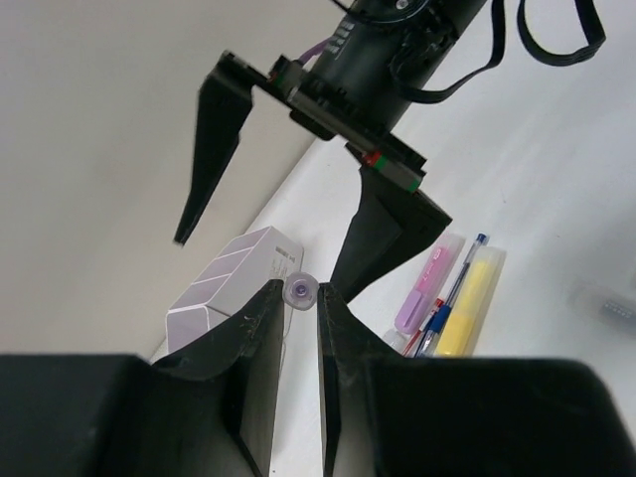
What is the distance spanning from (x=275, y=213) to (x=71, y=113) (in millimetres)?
342

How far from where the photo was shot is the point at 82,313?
0.665m

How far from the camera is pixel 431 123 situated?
535 millimetres

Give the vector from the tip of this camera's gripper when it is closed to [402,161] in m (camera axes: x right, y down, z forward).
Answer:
(0.050, -0.059, 0.047)

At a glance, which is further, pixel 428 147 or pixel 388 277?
pixel 428 147

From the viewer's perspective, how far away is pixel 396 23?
0.178 m

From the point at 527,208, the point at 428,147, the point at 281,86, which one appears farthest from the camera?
the point at 428,147

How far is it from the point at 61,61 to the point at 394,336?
1.825ft

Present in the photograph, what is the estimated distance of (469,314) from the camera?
14.20 inches

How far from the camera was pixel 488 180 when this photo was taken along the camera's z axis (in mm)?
431

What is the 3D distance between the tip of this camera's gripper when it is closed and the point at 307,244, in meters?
0.447

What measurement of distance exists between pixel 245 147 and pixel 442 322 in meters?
0.458

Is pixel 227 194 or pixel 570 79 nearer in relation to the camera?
pixel 570 79

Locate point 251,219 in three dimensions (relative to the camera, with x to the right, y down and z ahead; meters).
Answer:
(-0.118, -0.048, 0.742)

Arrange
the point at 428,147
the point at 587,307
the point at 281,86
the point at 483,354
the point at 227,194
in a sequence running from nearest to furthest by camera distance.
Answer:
the point at 281,86 → the point at 587,307 → the point at 483,354 → the point at 428,147 → the point at 227,194

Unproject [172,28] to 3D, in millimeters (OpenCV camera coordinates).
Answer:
(-207, -315, 561)

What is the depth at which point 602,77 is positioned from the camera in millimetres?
396

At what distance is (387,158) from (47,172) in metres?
0.564

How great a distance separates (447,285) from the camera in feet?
1.332

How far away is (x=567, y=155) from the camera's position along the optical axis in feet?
1.253

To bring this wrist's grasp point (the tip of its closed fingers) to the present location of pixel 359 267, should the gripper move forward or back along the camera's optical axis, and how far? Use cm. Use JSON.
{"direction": "forward", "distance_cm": 7.5}

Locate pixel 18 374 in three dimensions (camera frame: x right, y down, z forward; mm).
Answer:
(-25, 11, 33)

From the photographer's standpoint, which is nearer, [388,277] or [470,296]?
[470,296]

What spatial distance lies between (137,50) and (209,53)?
103mm

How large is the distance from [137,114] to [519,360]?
2.146 feet

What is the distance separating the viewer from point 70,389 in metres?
0.032

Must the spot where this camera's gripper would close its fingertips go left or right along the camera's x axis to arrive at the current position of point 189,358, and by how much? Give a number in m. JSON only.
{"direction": "left", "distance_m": 0.019}
